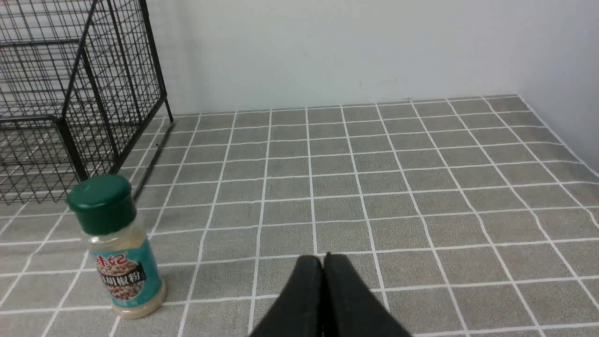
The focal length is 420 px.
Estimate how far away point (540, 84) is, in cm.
56.2
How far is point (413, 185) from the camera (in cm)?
41.0
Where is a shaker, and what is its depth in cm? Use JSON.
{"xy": [117, 246], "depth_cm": 26.6}
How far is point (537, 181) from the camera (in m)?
0.408
